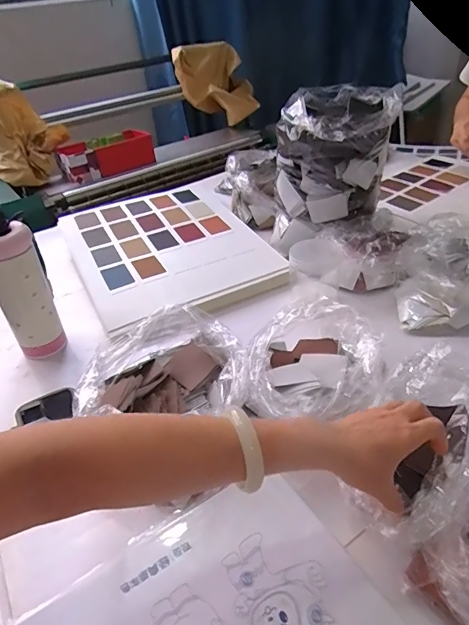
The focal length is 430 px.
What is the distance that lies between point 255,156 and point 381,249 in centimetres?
65.5

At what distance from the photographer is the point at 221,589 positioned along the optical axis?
380 millimetres

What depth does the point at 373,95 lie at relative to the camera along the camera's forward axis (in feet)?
2.545

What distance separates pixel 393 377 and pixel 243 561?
25.9 cm

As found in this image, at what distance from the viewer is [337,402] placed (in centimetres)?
46.1

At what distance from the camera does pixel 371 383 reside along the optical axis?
49.8 centimetres

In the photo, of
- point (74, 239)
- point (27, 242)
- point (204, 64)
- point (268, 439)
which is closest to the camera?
point (268, 439)

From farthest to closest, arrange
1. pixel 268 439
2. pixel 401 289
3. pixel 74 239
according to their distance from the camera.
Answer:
pixel 74 239 > pixel 401 289 > pixel 268 439

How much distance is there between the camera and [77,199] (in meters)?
1.235

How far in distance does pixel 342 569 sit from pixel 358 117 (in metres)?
0.632

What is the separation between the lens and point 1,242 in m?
0.576

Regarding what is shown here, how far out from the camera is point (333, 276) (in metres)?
0.723

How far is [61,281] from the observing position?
0.834 meters

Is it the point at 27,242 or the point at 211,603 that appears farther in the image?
the point at 27,242

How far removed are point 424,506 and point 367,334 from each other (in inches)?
8.52

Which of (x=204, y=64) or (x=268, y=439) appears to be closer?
(x=268, y=439)

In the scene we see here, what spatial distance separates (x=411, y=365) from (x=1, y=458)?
0.427 m

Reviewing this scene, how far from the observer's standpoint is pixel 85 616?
366mm

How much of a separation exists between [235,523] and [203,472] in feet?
0.469

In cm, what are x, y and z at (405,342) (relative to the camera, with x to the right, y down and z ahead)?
(25.2, 4.5, 63.0)

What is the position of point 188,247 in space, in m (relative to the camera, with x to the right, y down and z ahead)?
(-0.092, -0.131, 0.860)

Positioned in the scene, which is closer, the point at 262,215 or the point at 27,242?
the point at 27,242

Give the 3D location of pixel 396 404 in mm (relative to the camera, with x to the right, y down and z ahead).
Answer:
(162, 92, 426)
